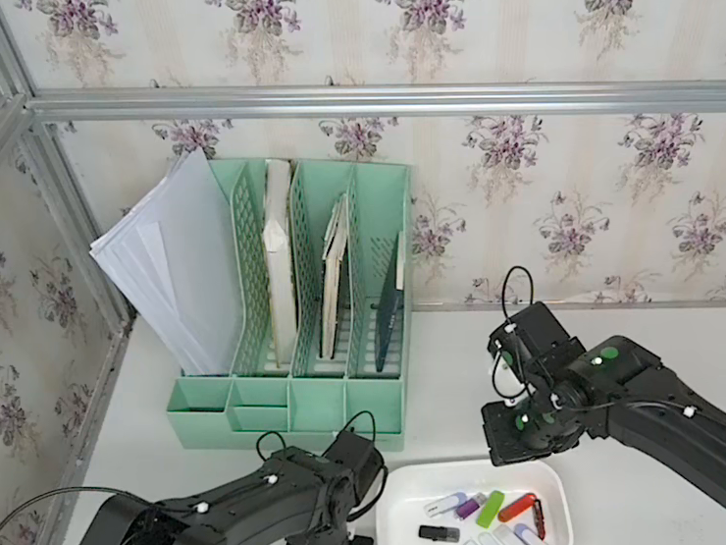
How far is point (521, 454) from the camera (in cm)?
77.1
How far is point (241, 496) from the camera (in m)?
0.582
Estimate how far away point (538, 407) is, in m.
0.710
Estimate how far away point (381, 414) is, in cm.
108.1
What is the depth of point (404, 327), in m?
1.082
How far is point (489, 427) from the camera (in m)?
0.766
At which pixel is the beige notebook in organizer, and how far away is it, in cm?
(333, 289), 103.4 cm
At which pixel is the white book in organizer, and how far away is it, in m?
(283, 292), 1.011 m
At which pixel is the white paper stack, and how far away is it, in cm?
(192, 291), 99.4 cm
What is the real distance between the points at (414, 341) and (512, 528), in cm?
37.6
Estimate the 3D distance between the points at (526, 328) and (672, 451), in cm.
18.7
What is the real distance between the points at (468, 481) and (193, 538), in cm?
56.6
